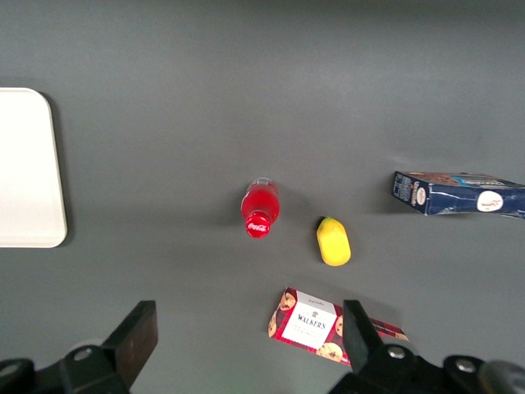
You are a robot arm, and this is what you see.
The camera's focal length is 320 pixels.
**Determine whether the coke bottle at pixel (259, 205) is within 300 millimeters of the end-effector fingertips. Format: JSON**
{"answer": true}

